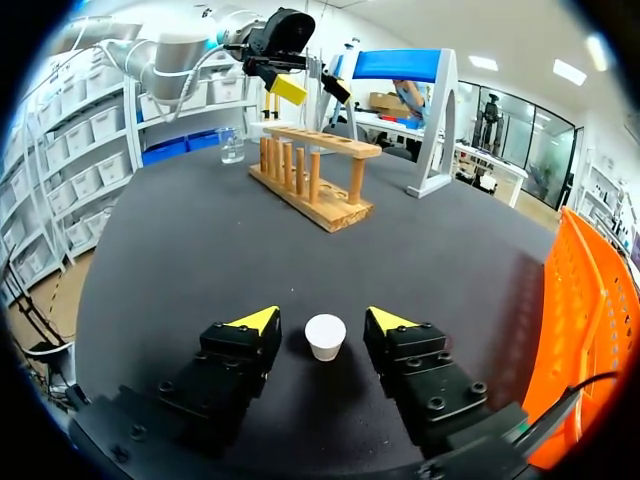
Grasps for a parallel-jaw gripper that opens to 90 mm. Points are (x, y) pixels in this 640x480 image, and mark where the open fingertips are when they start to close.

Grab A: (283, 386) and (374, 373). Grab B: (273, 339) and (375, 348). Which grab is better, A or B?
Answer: B

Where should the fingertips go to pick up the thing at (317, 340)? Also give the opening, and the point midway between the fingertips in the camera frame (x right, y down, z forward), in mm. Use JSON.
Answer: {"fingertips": [[289, 342], [358, 347]], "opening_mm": 42, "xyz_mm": [0, 67, 113]}

